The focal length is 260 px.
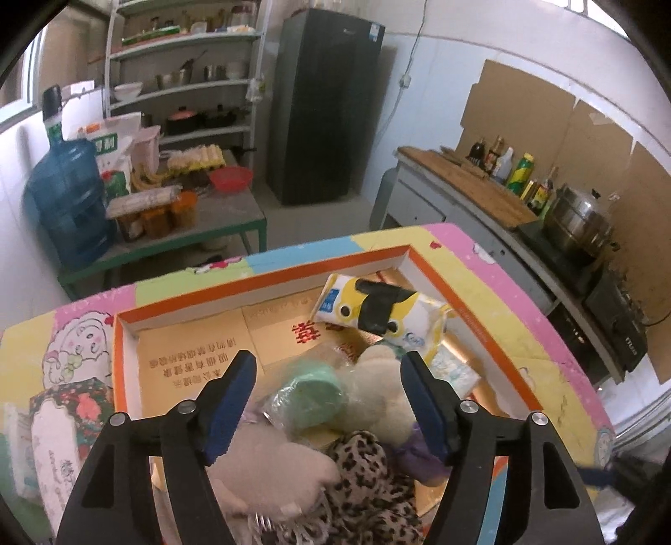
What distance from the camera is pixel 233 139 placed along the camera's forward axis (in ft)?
5.210

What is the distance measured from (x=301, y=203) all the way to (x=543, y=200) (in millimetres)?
1636

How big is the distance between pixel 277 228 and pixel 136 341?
5.164 feet

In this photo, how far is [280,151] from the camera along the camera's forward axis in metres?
1.616

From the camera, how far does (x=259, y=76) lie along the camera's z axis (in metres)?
1.159

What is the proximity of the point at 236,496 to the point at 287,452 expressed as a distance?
32 millimetres

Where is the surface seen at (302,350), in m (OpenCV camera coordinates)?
(-0.022, 0.051, 0.202)

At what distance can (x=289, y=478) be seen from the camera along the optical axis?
0.086 meters

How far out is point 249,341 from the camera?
0.199m

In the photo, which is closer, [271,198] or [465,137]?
[465,137]

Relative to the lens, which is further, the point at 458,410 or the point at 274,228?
the point at 274,228

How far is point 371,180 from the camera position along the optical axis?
198.7cm

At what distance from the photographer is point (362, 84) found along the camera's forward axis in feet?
4.446

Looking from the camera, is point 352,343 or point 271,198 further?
point 271,198

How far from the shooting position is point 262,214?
83.5cm

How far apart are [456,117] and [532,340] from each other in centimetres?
145.2

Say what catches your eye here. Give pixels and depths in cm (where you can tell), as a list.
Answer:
- purple toy (415, 457): 11.9 cm
- leopard-print toy (369, 495): 10.2 cm
- pot (583, 218)
- orange-rimmed cardboard tray (448, 294): 24.1 cm
- blue water jug (67, 201)
- floral box (63, 424)

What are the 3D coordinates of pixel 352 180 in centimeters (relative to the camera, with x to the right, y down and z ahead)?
(17.7, -88.0, 201.6)
